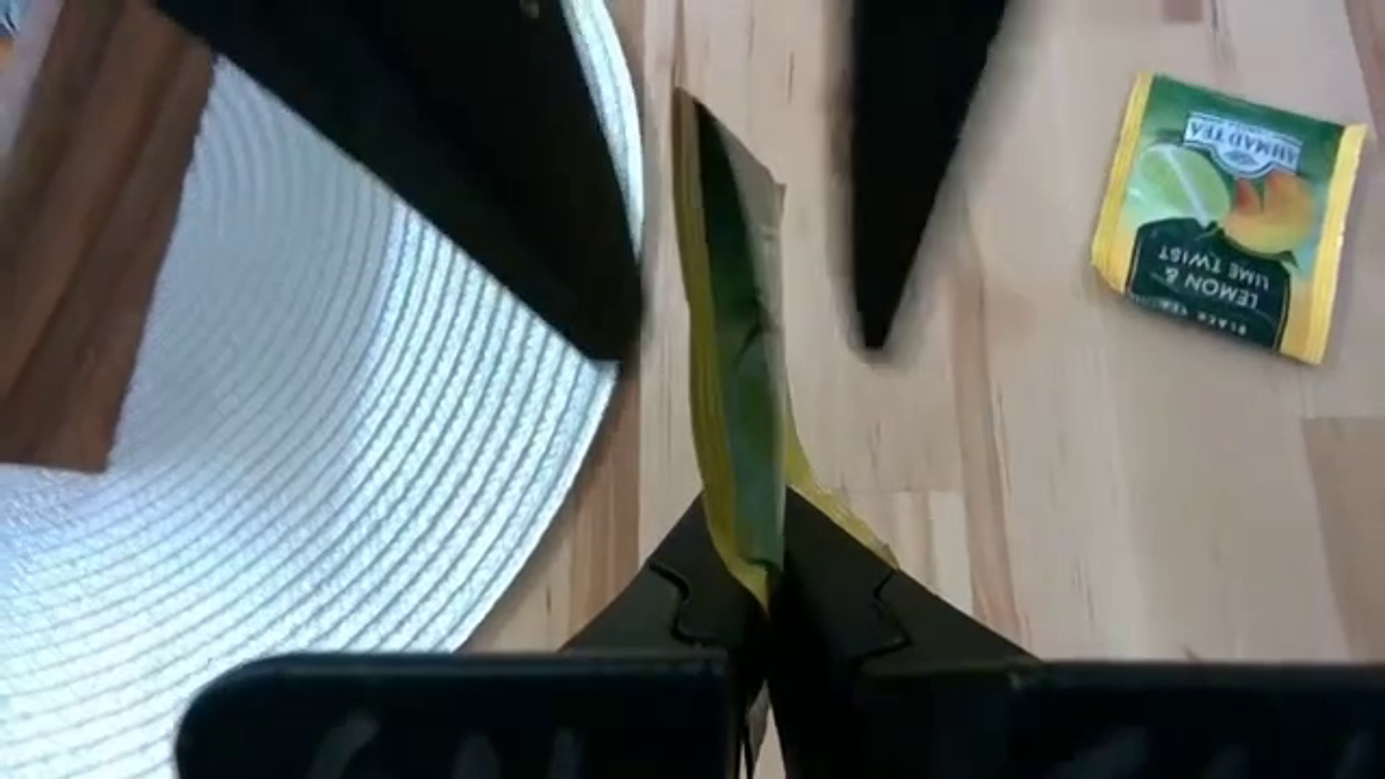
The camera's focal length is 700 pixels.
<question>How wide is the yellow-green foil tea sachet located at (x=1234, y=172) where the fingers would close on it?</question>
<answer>65 millimetres</answer>
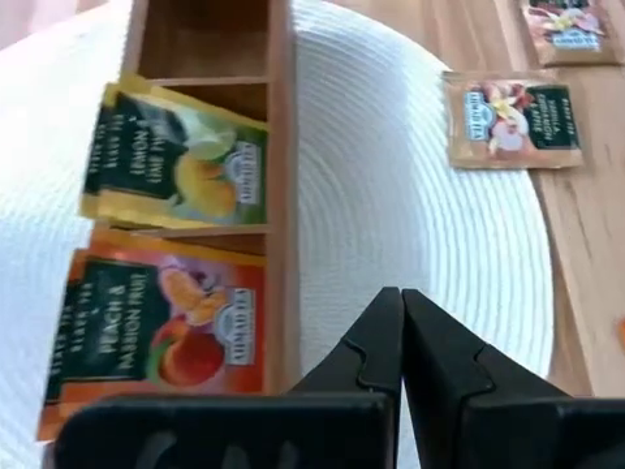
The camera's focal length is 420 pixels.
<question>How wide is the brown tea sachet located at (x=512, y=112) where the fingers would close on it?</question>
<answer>76 millimetres</answer>
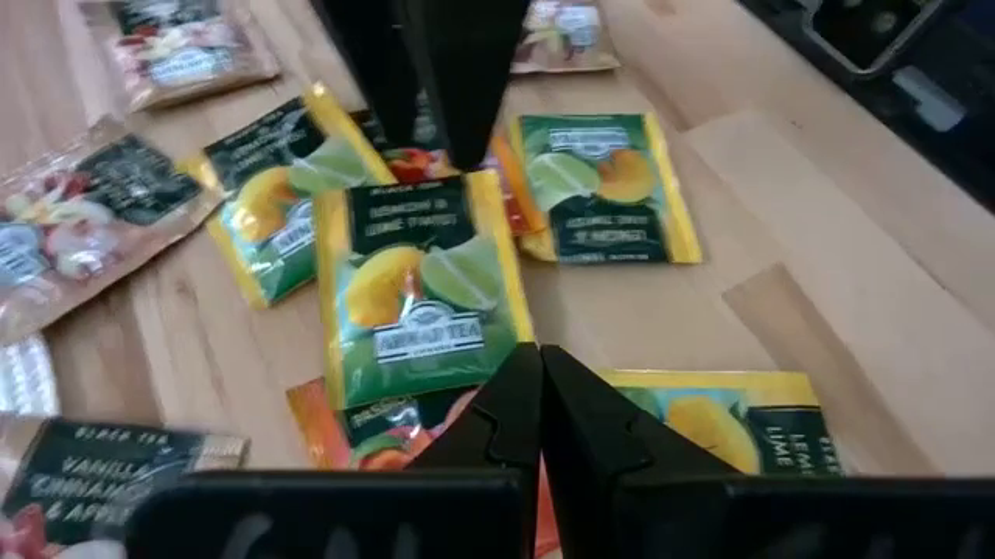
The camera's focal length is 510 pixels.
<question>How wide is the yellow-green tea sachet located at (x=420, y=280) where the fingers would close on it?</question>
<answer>65 millimetres</answer>
